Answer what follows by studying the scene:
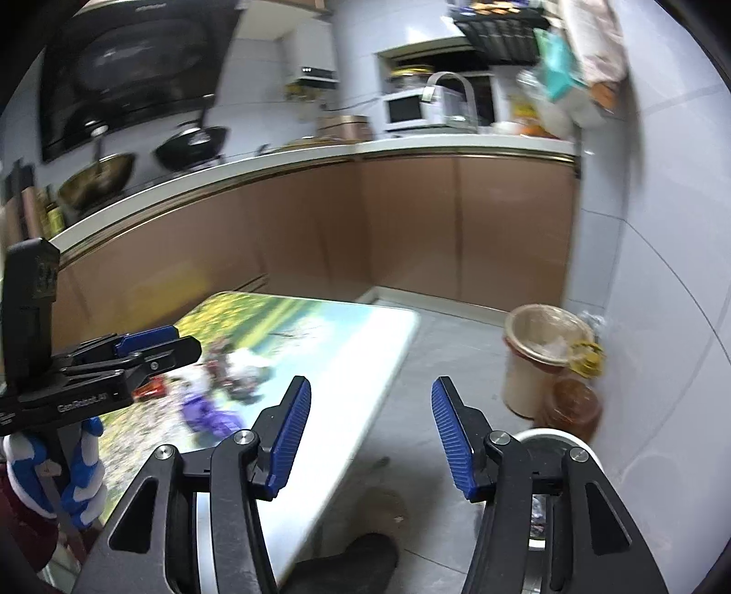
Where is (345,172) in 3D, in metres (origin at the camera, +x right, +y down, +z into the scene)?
(-0.111, -0.590, 1.096)

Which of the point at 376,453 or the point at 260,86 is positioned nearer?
the point at 376,453

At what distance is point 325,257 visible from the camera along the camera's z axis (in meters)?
1.126

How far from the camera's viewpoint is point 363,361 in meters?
0.414

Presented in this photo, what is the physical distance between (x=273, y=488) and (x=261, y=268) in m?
0.899

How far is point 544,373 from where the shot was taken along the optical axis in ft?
2.032

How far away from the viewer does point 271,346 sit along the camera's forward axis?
0.478 metres

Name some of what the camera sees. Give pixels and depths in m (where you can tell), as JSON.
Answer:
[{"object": "purple wrapper", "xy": [206, 414], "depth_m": 0.299}, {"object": "bin", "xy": [558, 439], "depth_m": 0.427}, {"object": "dark shoe", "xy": [357, 562]}]

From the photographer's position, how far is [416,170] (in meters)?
1.023

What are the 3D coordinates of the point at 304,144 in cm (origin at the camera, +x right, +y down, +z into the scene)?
(-25.0, -62.6, 90.3)

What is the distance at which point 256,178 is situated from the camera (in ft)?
2.511

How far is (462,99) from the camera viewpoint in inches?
51.11

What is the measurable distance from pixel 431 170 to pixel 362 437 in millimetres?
1008

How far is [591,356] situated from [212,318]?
0.876m

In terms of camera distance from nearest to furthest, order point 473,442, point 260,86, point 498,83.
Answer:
point 473,442, point 498,83, point 260,86

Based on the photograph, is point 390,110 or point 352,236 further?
point 390,110

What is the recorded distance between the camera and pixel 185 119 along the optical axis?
86.3 centimetres

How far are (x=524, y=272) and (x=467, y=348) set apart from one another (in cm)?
38.2
